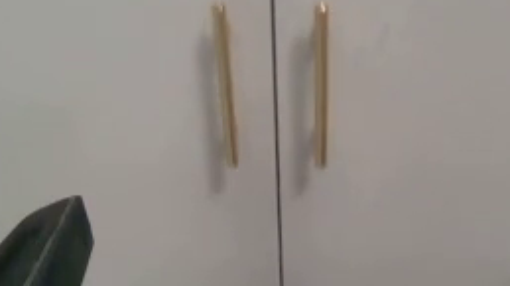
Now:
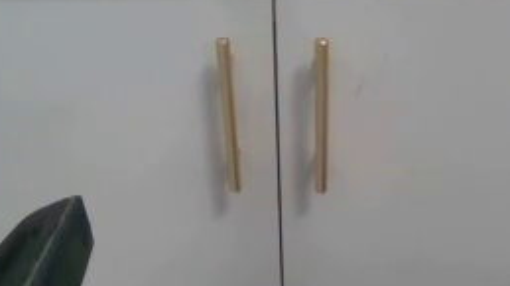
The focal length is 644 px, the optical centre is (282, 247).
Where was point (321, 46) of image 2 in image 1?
[321, 13]
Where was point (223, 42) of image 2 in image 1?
[219, 8]
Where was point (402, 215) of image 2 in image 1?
[404, 194]
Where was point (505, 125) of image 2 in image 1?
[509, 98]
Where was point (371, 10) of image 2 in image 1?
out of view
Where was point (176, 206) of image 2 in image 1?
[172, 184]
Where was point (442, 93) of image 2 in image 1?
[445, 64]
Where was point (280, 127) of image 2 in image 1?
[279, 100]
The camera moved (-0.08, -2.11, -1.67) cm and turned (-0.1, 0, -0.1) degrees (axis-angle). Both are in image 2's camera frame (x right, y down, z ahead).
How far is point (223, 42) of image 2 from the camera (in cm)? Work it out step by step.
Same point in image 1: (219, 8)
Lens distortion: small
Corrected for the turn = (219, 8) rotated by (0.1, 0, 0.1) degrees = (219, 7)
Shift in y = 7 - 42 = -35 px
Pixels from centre = 7 - 247 = -240 px
Depth = (focal length * move down - pixels from centre * move ahead) / shift = (644 * (-2.11) - (-240) * (-1.67)) / (-35) = (-1358.84 - 400.8) / (-35) = -1759.64 / (-35) = 50.3 cm
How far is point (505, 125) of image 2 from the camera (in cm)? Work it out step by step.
Same point in image 1: (509, 98)
Lens distortion: small
Corrected for the turn = (509, 98) rotated by (0.1, 0, 0.1) degrees = (509, 97)
Shift in y = 97 - 125 = -28 px
Pixels from centre = 97 - 247 = -150 px
Depth = (focal length * move down - pixels from centre * move ahead) / shift = (644 * (-2.11) - (-150) * (-1.67)) / (-28) = (-1358.84 - 250.5) / (-28) = -1609.34 / (-28) = 57.5 cm
